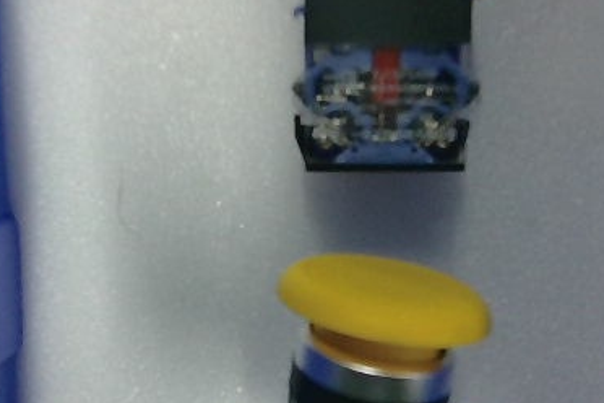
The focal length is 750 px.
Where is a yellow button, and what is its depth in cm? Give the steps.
Position in the image: (369, 298)
Opposite edges: (279, 282), (489, 320)
Size in pixels = √((489 - 279)² + (320 - 282)²) = 213 px
Real size ≈ 4.0 cm
Distance from the camera = focal length · real size / size in pixels = 750 · 4.0 / 213 = 14.1 cm
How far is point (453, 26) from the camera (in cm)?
14.9
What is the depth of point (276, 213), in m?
0.186
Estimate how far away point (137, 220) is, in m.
0.187
